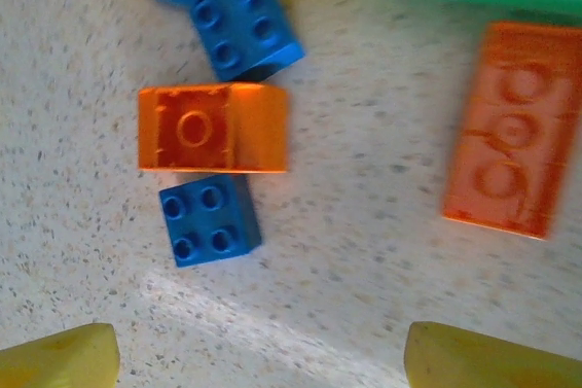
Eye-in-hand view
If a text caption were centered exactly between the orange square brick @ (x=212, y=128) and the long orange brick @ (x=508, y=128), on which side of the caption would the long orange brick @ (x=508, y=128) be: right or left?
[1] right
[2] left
[1] right

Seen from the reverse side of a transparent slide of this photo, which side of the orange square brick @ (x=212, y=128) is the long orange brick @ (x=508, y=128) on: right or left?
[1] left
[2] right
[1] left

